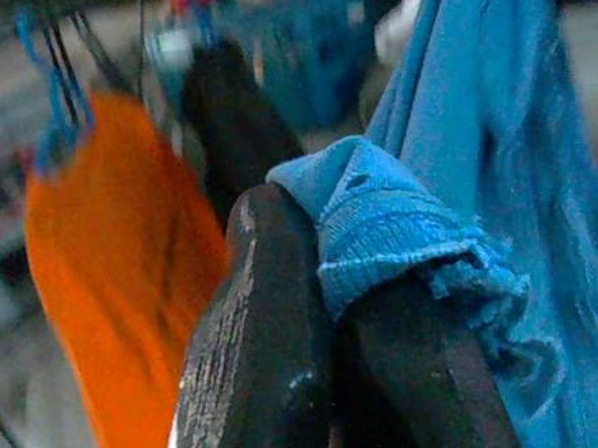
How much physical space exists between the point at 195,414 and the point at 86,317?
49.4cm

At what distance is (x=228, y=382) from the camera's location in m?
0.058

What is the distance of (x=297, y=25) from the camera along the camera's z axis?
1002mm

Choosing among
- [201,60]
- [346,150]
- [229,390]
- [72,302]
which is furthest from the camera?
[201,60]

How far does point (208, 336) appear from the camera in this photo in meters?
0.063

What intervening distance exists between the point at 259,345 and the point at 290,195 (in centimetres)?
2.7

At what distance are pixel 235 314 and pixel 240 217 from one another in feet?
0.058

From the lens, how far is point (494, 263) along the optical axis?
70 millimetres

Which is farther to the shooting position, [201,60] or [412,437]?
[201,60]

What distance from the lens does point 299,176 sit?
0.082 meters

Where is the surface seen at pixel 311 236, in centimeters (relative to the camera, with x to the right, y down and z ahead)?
(0.1, 0.2, 7.2)

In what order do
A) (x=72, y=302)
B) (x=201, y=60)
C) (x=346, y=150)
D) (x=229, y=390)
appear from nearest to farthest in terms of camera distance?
(x=229, y=390), (x=346, y=150), (x=72, y=302), (x=201, y=60)

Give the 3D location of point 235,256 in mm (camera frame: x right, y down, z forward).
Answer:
(-8, 4, 70)

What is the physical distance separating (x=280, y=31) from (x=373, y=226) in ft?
3.329

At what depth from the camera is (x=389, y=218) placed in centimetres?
6.8

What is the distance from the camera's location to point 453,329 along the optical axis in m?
0.064

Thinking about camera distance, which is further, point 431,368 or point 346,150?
point 346,150

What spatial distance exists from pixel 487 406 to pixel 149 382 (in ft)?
1.701

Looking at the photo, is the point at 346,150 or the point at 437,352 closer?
the point at 437,352

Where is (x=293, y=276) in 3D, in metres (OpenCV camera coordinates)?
(-0.001, 0.006, 0.064)

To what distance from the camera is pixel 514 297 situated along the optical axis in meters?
0.074

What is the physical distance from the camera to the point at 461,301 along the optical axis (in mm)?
68
